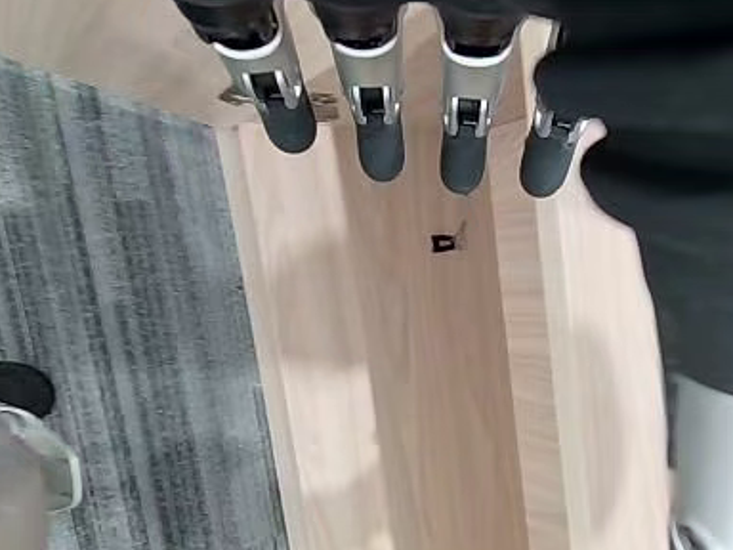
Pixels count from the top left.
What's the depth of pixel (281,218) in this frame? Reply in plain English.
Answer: Pixel (281,218) lies at roughly 0.604 metres from the camera.
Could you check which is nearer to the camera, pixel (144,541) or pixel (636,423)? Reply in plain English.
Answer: Between pixel (144,541) and pixel (636,423), the lens is nearest to pixel (636,423).
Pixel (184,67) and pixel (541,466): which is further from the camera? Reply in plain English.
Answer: Measured from the camera, the farther of pixel (184,67) and pixel (541,466) is pixel (541,466).
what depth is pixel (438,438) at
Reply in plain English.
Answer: Judging by eye, pixel (438,438) is 0.687 metres from the camera.
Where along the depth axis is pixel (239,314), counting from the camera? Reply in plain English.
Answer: The z-distance from the camera to pixel (239,314) is 0.637 metres.
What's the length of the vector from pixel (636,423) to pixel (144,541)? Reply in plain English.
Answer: The actual distance between pixel (636,423) and pixel (144,541) is close to 0.492 metres.
